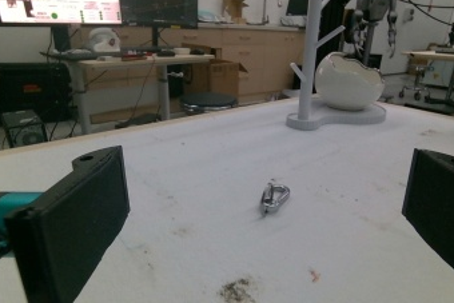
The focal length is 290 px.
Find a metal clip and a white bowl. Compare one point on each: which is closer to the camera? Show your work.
Metal clip: at (273, 200), depth ≈ 28.5 cm
White bowl: at (349, 83), depth ≈ 53.8 cm
Depths: 28.5 < 53.8
Closer: metal clip
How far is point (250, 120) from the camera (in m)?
0.53
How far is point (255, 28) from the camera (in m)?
3.08
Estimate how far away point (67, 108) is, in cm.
240.3
